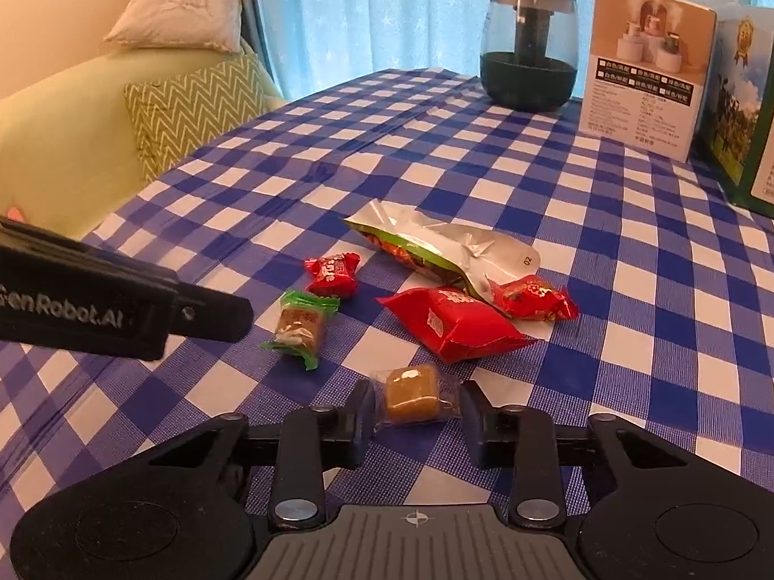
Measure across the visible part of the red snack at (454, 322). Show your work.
Physical size ≈ 2.9 cm
Edge pixels: (433, 352), (472, 298)
Size in the image = √((472 - 433)² + (352 - 298)²) = 67 px
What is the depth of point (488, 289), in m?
0.199
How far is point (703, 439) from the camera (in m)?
0.146
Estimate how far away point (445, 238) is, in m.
0.225
